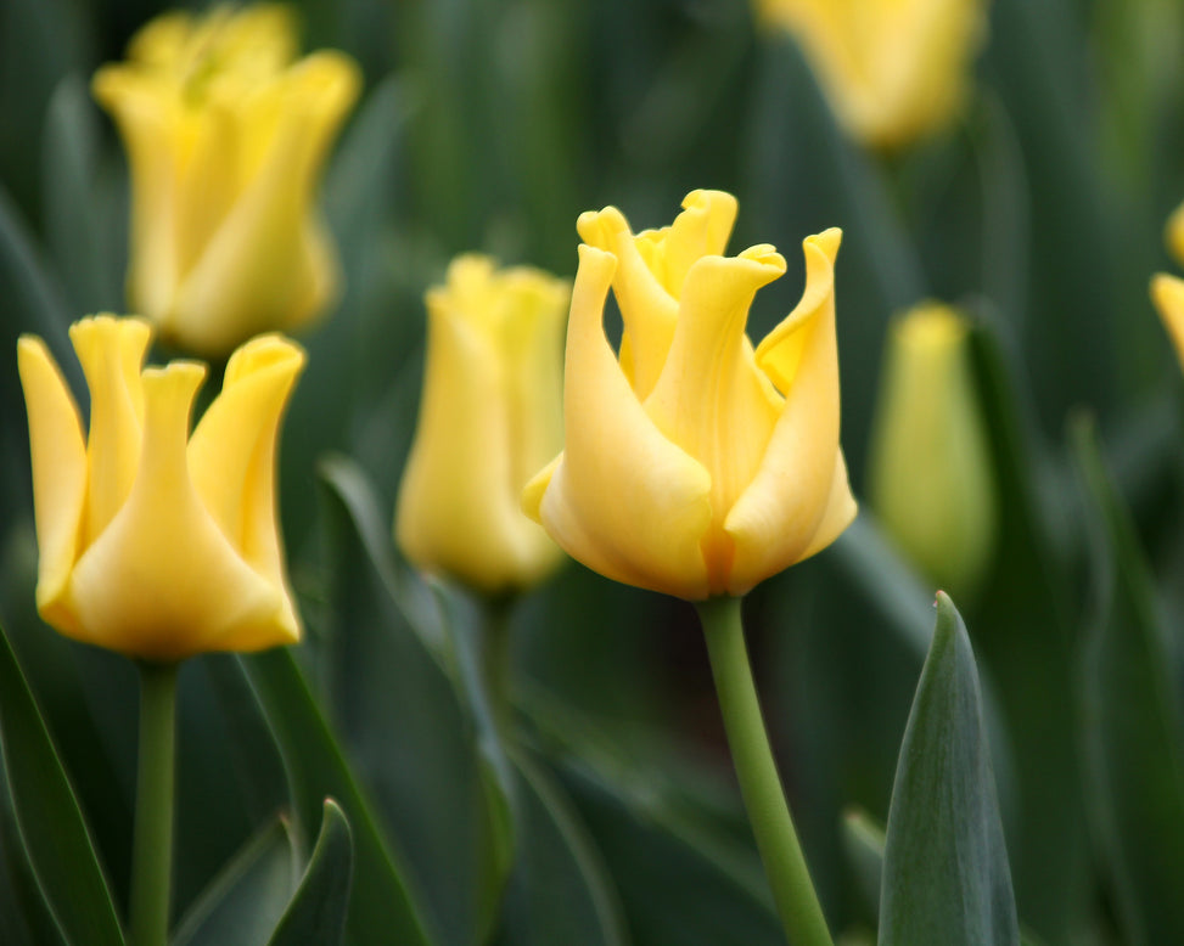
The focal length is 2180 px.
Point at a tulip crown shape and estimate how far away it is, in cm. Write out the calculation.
Position in the image: (695, 410)
Edge pixels: (695, 191), (695, 596)
Span in the image = 596 - 191 = 405 px
Actual span ≈ 5.9 cm
Distance = focal length * actual span / span in the image = 2180 * 5.9 / 405 = 31.8 cm
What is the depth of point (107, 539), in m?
0.34
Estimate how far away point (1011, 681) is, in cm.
55.7
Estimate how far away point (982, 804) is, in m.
0.34
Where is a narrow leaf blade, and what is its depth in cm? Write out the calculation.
Position in the image: (947, 811)
Edge pixels: (944, 595), (947, 940)
Span in the image = sqrt((947 - 944)^2 + (940 - 595)^2) = 345 px
Actual span ≈ 5.2 cm
Distance = focal length * actual span / span in the image = 2180 * 5.2 / 345 = 32.9 cm
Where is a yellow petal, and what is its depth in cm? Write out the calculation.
Position in the image: (618, 465)
Edge pixels: (579, 248), (655, 589)
Span in the image = sqrt((655 - 579)^2 + (589 - 248)^2) = 349 px
Actual span ≈ 5.1 cm
Distance = focal length * actual span / span in the image = 2180 * 5.1 / 349 = 31.9 cm
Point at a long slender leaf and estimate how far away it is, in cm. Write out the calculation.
Position in the image: (416, 718)
Edge pixels: (332, 459), (482, 936)
Span in the image = sqrt((482 - 332)^2 + (936 - 459)^2) = 500 px
Actual span ≈ 10.8 cm
Distance = focal length * actual span / span in the image = 2180 * 10.8 / 500 = 47.1 cm
